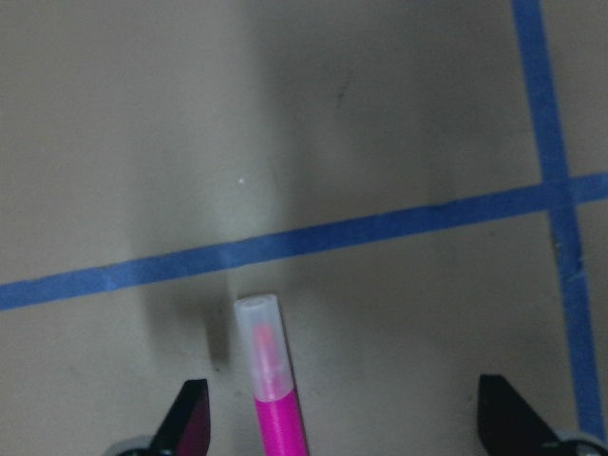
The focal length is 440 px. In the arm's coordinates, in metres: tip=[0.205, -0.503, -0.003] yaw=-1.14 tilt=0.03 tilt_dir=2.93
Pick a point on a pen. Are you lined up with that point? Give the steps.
Pen: at (274, 379)
Spot straight below the gripper: (339, 375)
Error right in the image ≈ -0.025 m
Error up in the image ≈ 0.001 m
Image right, in the arm's axes = (cos(yaw), sin(yaw)) = (cos(-1.14), sin(-1.14)) = (0.418, -0.909)
Image up, in the arm's axes = (-sin(yaw), cos(yaw)) = (0.909, 0.418)
Move = error right * image right + error up * image up = -0.025 * (0.418, -0.909) + 0.001 * (0.909, 0.418) = (-0.010, 0.023) m
Target = tip + move = (0.205, -0.503) + (-0.010, 0.023) = (0.195, -0.480) m
Distance to move = sqrt((-0.010)^2 + 0.023^2) = 0.025 m
Lined up (within 0.02 m)? 0.025 >= 0.02, so no
